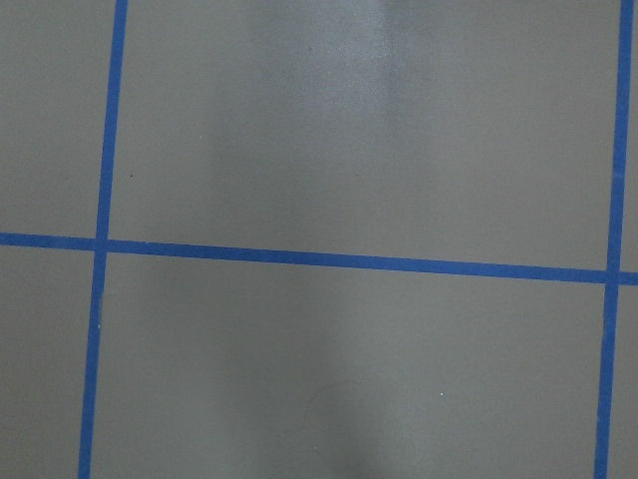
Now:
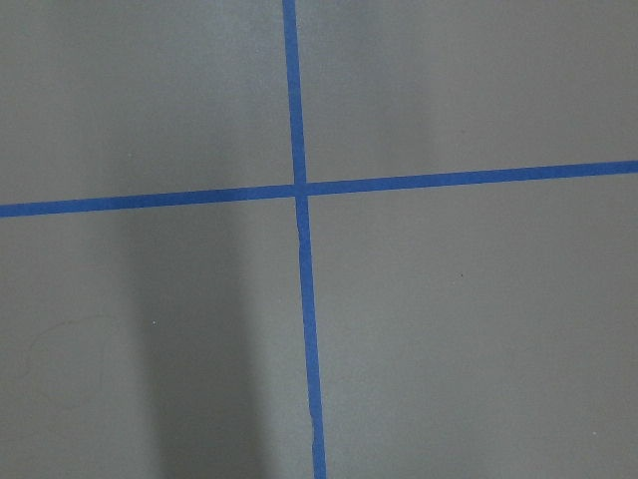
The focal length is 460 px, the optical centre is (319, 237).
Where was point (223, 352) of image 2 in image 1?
[503, 434]
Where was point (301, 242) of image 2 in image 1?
[600, 331]
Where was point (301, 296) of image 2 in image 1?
[592, 387]
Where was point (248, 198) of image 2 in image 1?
[551, 277]
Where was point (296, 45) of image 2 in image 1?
[621, 128]
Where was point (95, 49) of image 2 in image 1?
[414, 107]
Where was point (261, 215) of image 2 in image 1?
[562, 297]
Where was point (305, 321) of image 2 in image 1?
[593, 414]
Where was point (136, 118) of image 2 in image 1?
[446, 181]
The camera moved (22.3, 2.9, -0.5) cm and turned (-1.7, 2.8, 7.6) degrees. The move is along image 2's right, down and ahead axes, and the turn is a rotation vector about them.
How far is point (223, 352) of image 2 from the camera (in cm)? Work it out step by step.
Same point in image 1: (503, 434)
Lens distortion: small
With the camera's turn undone = (503, 434) rotated by (1.7, -2.8, -7.6) degrees = (498, 391)
Parallax in x = 498 − 223 = 275 px
Pixels from centre = 498 − 319 = 179 px
Depth = (focal length × move right − pixels from centre × move ahead) ÷ parallax = (460 × 22.3 − 179 × (-0.5)) ÷ 275 = (10258 − (-89.5)) ÷ 275 = 10347.5 ÷ 275 = 37.6 cm
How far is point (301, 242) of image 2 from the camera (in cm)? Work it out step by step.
Same point in image 1: (600, 331)
Lens distortion: small
With the camera's turn undone = (600, 331) rotated by (1.7, -2.8, -7.6) degrees = (578, 279)
Parallax in x = 578 − 301 = 277 px
Pixels from centre = 578 − 319 = 259 px
Depth = (focal length × move right − pixels from centre × move ahead) ÷ parallax = (460 × 22.3 − 259 × (-0.5)) ÷ 277 = (10258 − (-129.5)) ÷ 277 = 10387.5 ÷ 277 = 37.5 cm
